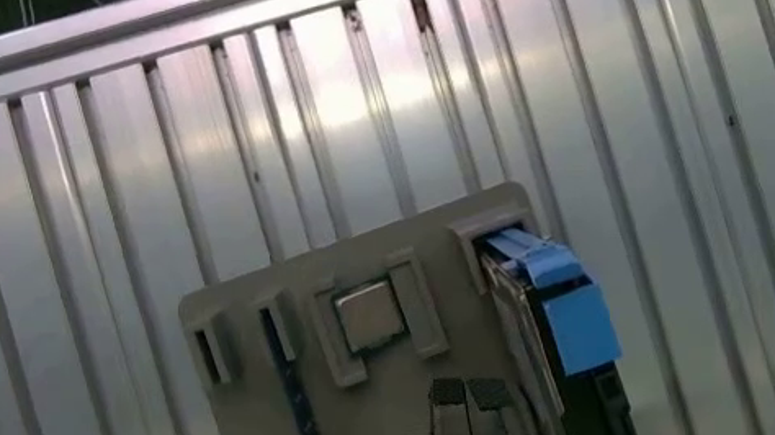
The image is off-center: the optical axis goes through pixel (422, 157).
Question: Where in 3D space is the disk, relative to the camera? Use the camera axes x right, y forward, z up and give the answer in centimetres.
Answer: (4.8, 21.8, -5.2)

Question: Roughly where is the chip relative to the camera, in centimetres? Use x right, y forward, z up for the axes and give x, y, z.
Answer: (-2.5, 35.6, -8.7)

